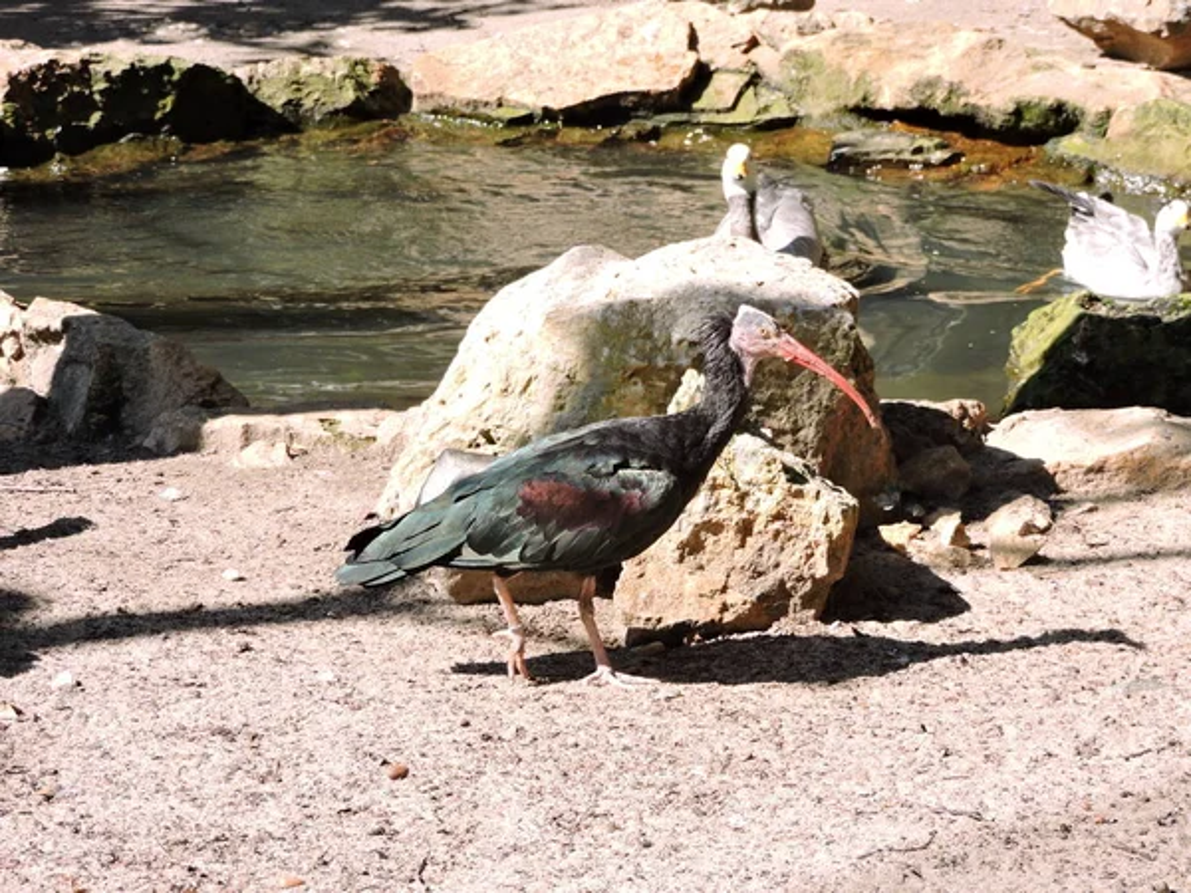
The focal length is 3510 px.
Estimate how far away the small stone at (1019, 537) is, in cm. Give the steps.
Edges: (1020, 496), (1020, 567)
True size ≈ 23.0 cm
Apparent size = 567 - 496 = 71 px
Depth = focal length × true size / apparent size = 3510 × 23.0 / 71 = 1137.0 cm
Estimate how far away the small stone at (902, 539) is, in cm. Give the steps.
Edges: (877, 529), (922, 529)
True size ≈ 15.0 cm
Apparent size = 922 - 877 = 45 px
Depth = focal length × true size / apparent size = 3510 × 15.0 / 45 = 1170.0 cm
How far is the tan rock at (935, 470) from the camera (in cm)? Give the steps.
Edges: (898, 473), (971, 473)
True size ≈ 25.7 cm
Apparent size = 971 - 898 = 73 px
Depth = focal length × true size / apparent size = 3510 × 25.7 / 73 = 1235.7 cm
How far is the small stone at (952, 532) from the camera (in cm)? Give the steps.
Edges: (928, 532), (966, 532)
True size ≈ 12.3 cm
Apparent size = 966 - 928 = 38 px
Depth = focal length × true size / apparent size = 3510 × 12.3 / 38 = 1136.1 cm
